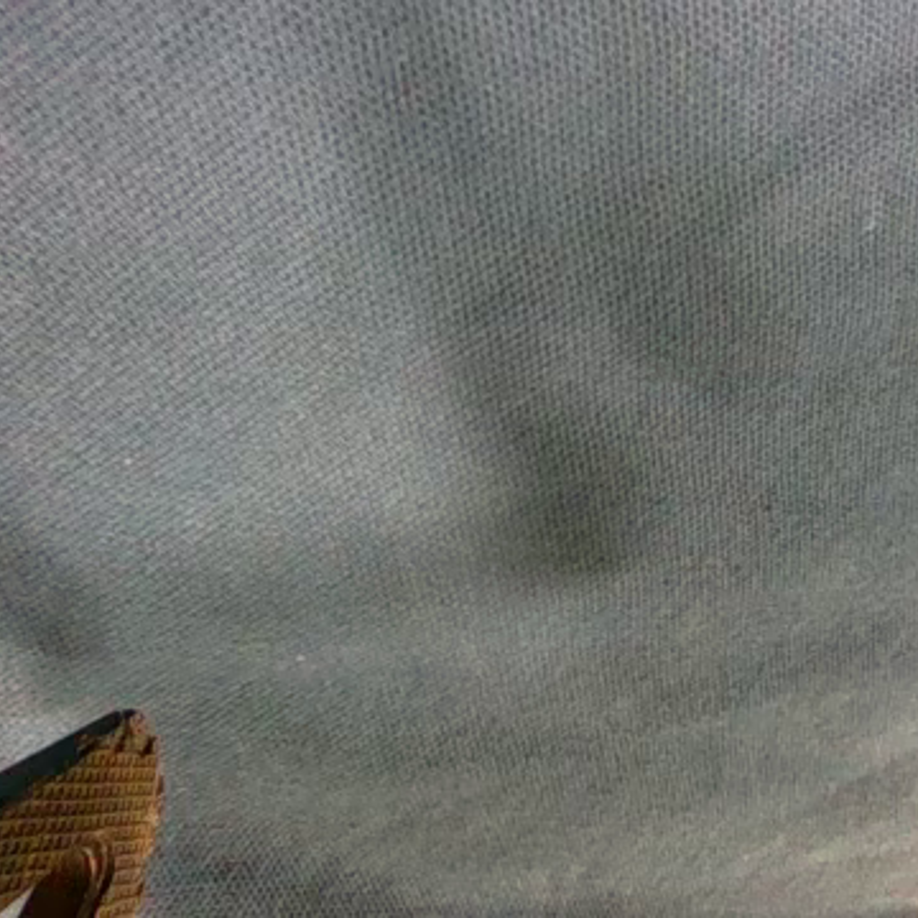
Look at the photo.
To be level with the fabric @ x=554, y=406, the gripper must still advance 1 inch.
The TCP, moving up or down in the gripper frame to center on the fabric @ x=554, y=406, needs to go 1.3 inches up.
